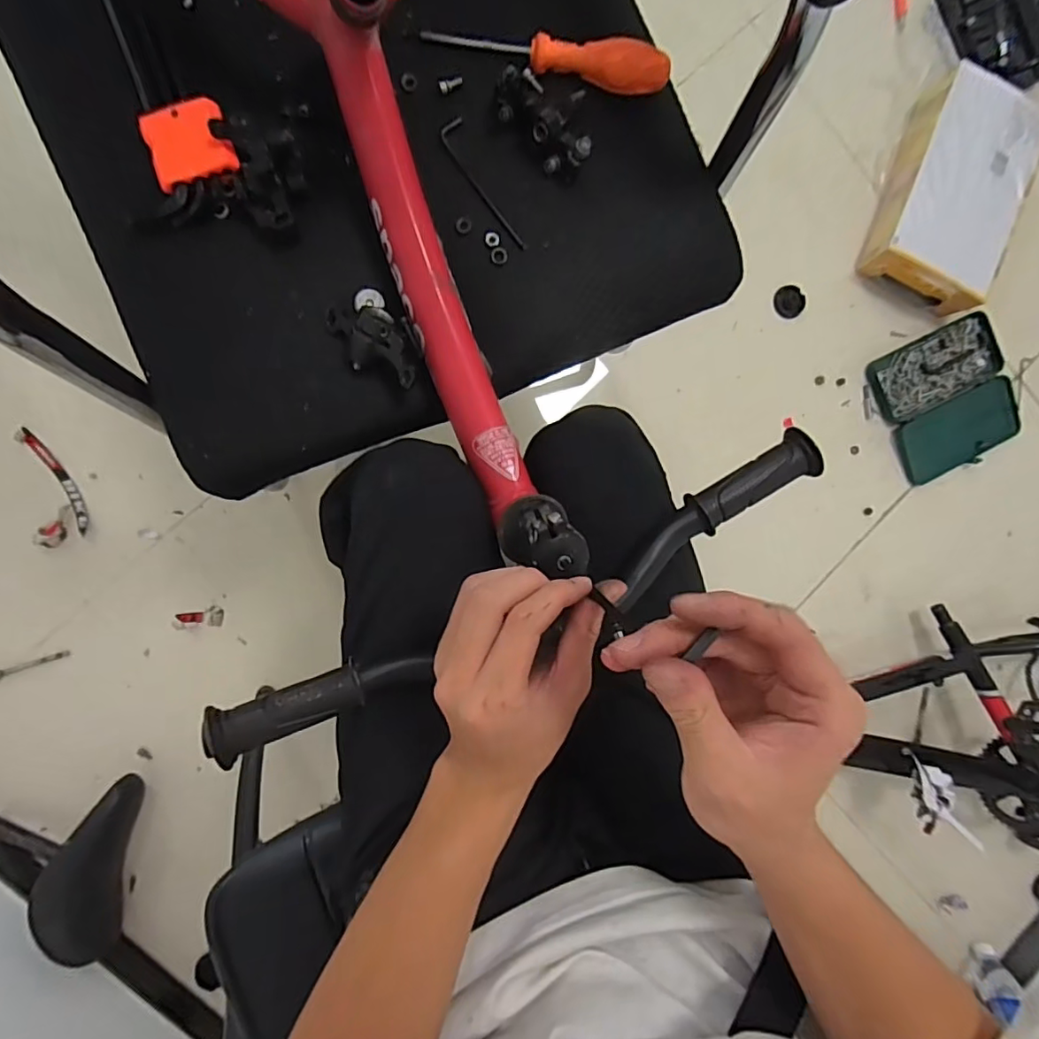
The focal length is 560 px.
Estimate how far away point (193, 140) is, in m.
0.369
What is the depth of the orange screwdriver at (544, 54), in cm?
42.3
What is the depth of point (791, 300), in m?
0.959
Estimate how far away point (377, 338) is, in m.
0.386
